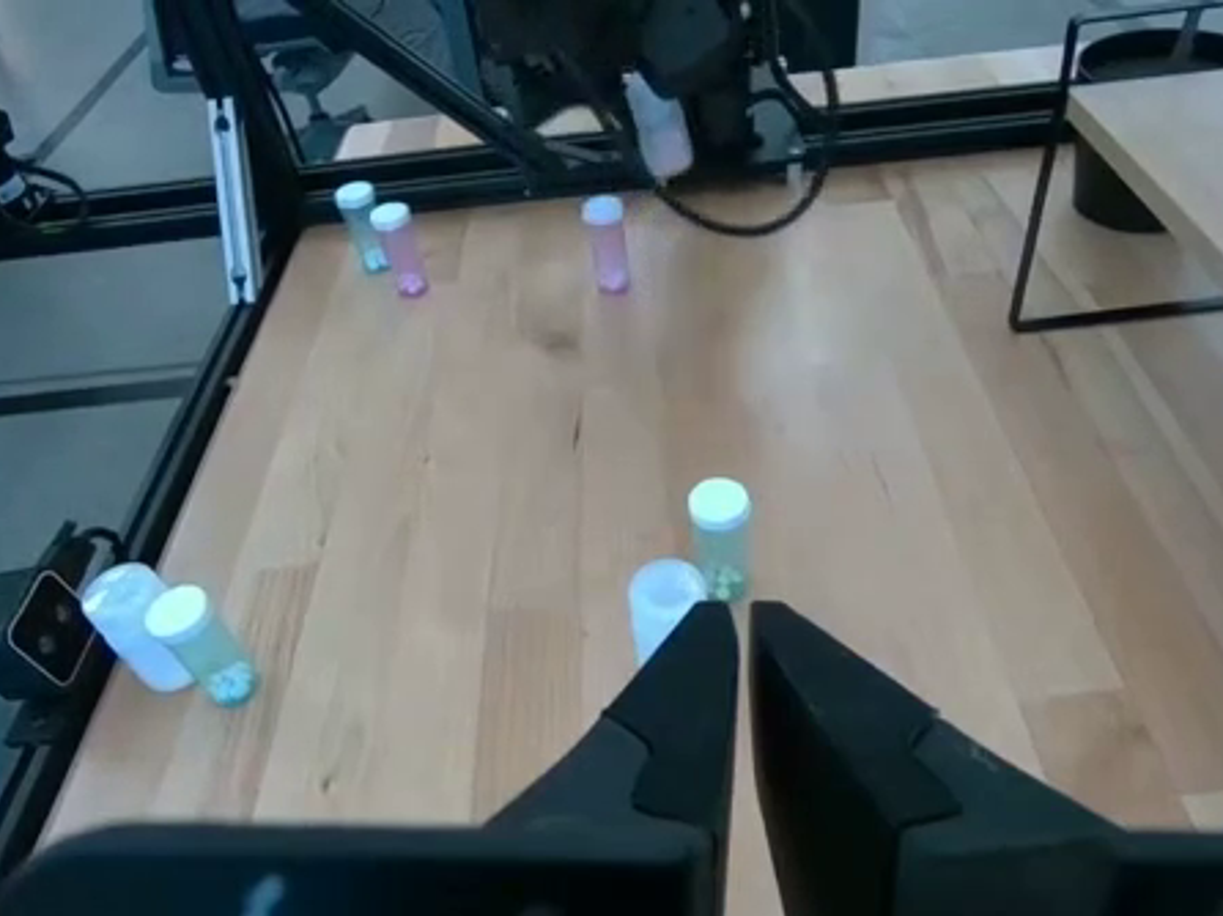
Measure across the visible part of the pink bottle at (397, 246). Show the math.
Physical size: about 6.6 cm
Edge pixels: (386, 203), (409, 293)
Size in pixels = sqrt((409 - 386)^2 + (293 - 203)^2) = 93 px
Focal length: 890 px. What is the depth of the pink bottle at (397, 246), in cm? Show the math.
Distance = focal length * physical size / size in pixels = 890 * 6.6 / 93 = 63.2 cm
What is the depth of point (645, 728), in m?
0.071
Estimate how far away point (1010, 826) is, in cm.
5.7
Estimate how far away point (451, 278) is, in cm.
66.4
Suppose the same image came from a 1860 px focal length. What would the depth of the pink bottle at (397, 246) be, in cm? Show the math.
Distance = focal length * physical size / size in pixels = 1860 * 6.6 / 93 = 132.0 cm
